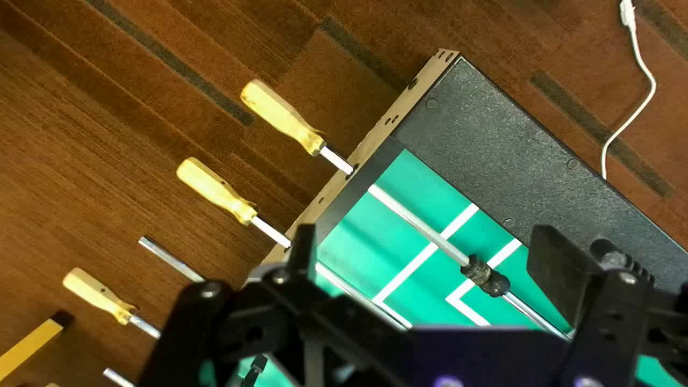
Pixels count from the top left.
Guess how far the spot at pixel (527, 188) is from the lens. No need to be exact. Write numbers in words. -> nineteen inches
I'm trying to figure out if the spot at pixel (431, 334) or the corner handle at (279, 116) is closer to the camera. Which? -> the spot at pixel (431, 334)
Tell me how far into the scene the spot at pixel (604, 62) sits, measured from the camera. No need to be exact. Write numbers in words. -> forty-seven inches
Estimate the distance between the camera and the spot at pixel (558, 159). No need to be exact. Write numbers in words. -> eighteen inches
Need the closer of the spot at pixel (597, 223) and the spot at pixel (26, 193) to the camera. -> the spot at pixel (597, 223)
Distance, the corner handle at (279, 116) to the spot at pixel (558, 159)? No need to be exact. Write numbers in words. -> thirteen inches
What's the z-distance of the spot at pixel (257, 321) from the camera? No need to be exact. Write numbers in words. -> four inches
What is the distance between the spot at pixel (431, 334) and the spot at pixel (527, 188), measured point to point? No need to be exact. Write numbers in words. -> seventeen inches
